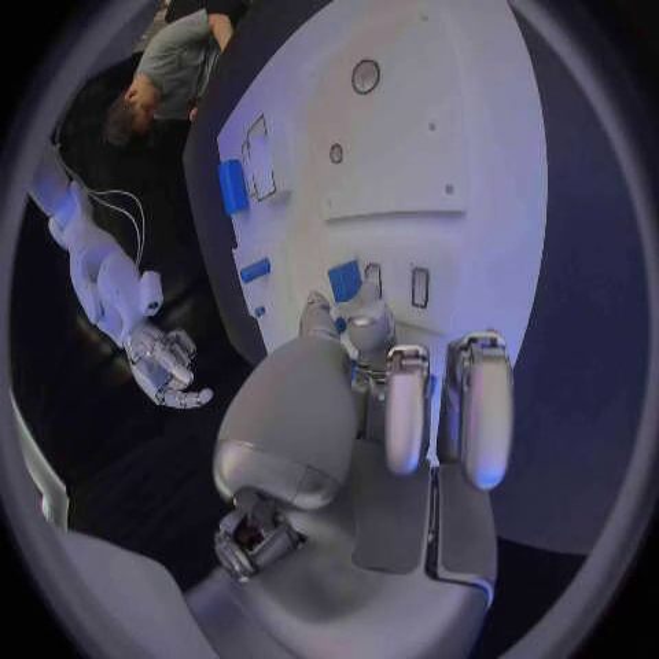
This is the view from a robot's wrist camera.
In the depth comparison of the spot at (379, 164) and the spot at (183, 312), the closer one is the spot at (379, 164).
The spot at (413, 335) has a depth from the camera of 0.147 meters.
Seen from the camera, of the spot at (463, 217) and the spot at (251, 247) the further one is the spot at (251, 247).
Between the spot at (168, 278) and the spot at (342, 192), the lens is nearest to the spot at (342, 192).
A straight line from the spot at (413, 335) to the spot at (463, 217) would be 0.083 meters long.
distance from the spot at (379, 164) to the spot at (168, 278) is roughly 0.932 meters
